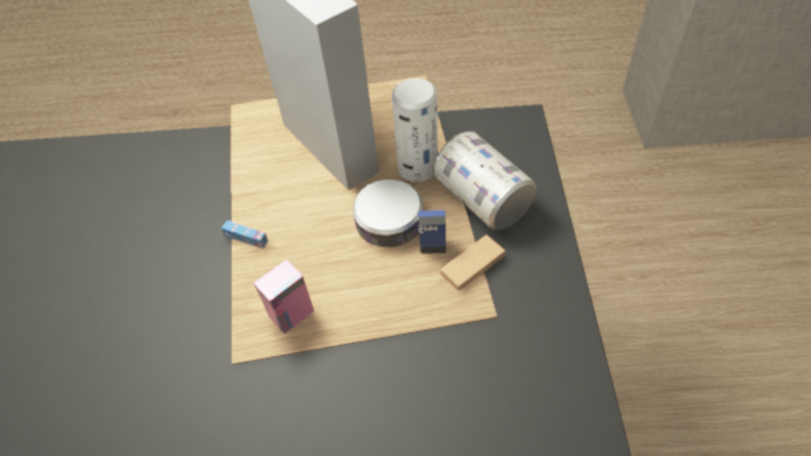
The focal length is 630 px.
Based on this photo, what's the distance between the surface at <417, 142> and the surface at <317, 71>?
14.9 cm
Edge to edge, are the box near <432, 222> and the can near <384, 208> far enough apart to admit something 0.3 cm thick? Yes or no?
Yes
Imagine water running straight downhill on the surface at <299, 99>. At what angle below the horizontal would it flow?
90°
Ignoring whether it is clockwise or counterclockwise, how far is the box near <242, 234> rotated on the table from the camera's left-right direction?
22°
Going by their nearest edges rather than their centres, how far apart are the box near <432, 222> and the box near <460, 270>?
1.8 cm
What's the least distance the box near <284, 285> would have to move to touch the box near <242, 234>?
8.3 cm
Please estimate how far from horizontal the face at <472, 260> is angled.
0°
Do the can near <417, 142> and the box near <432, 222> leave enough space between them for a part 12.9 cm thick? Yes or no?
No
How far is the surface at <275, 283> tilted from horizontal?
0°
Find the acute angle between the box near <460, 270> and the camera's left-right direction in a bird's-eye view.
40°
